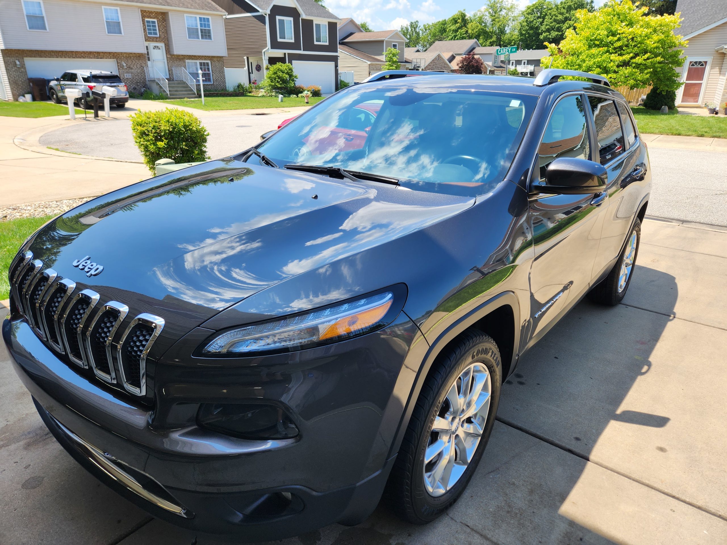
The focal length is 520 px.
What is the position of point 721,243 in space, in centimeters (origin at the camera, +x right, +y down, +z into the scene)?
(450, -36, 648)

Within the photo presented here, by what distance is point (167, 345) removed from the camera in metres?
1.58

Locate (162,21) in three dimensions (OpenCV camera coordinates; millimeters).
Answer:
(-12752, -15938, 32656)

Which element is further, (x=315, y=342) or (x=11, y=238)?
(x=11, y=238)

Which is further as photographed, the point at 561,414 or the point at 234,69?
the point at 234,69

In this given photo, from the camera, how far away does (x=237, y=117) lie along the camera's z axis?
71.9 feet

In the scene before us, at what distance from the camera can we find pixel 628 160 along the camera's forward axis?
3.92 metres

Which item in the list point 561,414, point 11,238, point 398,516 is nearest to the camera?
point 398,516

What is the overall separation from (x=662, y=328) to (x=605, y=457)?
198 cm

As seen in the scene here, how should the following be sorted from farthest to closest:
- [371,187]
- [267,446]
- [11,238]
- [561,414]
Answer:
1. [11,238]
2. [561,414]
3. [371,187]
4. [267,446]

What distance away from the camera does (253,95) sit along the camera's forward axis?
36.6 metres

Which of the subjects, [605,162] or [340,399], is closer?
[340,399]

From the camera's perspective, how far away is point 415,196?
243 cm

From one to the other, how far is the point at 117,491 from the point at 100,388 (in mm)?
410

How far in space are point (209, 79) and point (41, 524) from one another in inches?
1502

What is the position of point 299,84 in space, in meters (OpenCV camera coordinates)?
(-5.20, -15.27, 41.88)

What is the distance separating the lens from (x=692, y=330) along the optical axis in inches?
165

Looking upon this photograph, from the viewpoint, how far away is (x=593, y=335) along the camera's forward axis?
409 centimetres

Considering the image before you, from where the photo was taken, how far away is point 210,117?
21328 mm

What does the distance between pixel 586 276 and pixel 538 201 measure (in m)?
1.08

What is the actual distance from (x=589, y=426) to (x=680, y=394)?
2.70 feet

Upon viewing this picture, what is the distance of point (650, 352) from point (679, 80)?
1237 inches

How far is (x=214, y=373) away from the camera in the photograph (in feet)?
5.00
